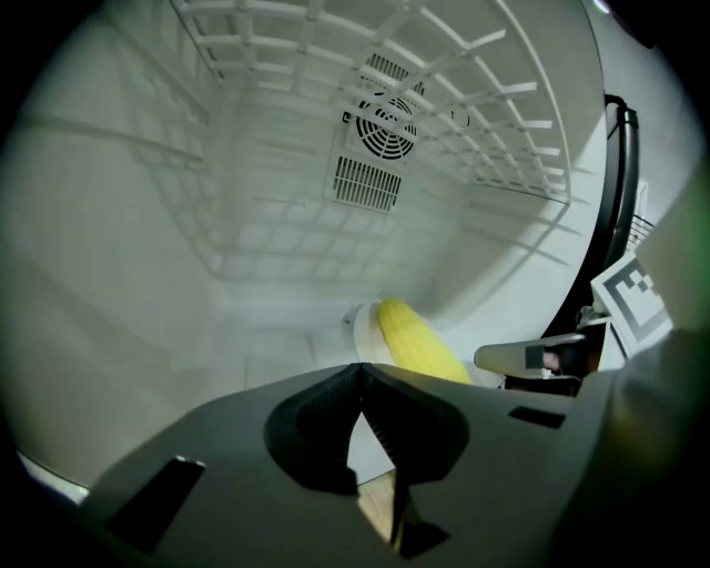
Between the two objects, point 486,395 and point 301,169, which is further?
point 301,169

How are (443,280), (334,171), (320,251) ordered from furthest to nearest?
(443,280) > (320,251) > (334,171)

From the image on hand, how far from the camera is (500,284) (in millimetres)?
195

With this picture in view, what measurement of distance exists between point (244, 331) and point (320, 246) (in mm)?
131

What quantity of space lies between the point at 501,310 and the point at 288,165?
1.054 feet

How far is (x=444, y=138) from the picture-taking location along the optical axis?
12.5cm

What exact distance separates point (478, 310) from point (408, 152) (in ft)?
0.805

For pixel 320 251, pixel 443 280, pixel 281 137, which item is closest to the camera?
pixel 281 137

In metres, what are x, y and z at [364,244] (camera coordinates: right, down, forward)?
(0.010, -0.052, 0.222)

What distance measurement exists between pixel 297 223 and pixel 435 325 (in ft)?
0.866

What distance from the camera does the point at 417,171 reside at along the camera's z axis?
0.198 metres

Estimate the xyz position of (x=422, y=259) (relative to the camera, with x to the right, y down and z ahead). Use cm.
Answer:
(11.1, -4.1, 27.3)

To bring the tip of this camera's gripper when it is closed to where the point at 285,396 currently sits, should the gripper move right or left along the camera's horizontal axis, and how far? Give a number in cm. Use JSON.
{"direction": "left", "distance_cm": 3.8}

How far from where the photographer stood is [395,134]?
0.492 ft

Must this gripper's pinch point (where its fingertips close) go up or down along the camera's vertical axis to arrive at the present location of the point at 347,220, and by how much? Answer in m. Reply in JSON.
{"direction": "up", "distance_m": 0.130}

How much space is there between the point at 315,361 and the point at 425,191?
0.863 ft

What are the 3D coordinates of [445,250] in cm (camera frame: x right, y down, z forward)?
(16.0, -5.9, 27.9)

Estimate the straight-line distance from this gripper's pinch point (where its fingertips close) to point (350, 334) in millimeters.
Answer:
96

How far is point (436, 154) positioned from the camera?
0.561 ft

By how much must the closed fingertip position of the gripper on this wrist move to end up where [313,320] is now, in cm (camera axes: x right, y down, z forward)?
(-6.4, -0.5, 9.9)

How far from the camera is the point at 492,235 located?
0.204 meters

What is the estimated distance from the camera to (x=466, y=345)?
234mm

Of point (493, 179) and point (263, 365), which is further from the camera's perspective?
point (493, 179)

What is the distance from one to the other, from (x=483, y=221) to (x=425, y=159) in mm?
128

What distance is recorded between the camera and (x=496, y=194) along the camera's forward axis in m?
0.189

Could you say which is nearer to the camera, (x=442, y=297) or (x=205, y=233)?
(x=205, y=233)

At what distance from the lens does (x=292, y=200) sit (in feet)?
0.528
